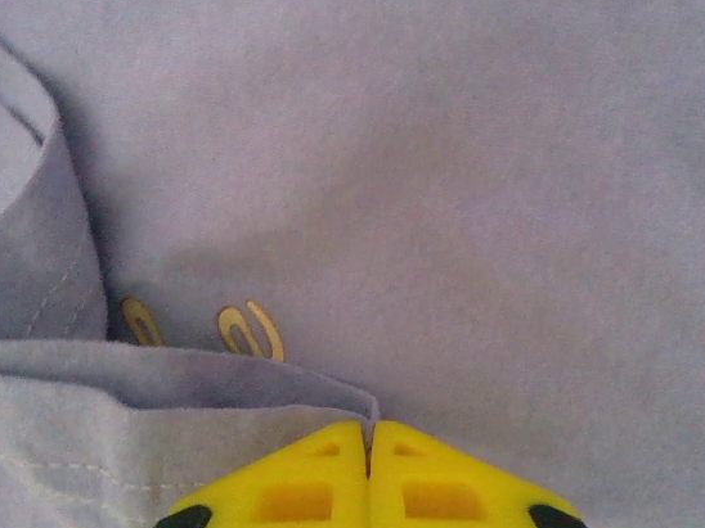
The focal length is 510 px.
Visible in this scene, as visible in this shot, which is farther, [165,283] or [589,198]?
[165,283]

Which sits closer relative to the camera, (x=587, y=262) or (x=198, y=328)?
(x=587, y=262)

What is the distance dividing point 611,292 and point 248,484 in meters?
0.067

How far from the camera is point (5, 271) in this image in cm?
9.2

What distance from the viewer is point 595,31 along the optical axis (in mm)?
80

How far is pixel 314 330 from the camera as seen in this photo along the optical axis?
0.104 metres

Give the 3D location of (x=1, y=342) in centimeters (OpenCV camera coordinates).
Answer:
(-6.4, 1.4, 9.2)

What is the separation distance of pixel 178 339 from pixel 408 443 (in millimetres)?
58

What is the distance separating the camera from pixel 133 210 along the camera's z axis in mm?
109

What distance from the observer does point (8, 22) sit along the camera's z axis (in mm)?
110

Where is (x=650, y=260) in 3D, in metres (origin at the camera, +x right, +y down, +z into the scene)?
(0.051, -0.001, 0.085)

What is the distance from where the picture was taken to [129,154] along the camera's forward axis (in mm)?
106

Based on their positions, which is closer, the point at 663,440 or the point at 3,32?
the point at 663,440

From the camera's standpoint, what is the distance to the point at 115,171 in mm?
108

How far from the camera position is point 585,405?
0.093 m

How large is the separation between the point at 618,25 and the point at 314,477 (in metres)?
0.084

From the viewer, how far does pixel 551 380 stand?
0.093m

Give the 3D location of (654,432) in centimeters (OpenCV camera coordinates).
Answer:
(5.5, 3.1, 9.0)

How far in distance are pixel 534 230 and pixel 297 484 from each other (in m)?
0.057

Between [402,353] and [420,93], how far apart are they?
0.162 feet
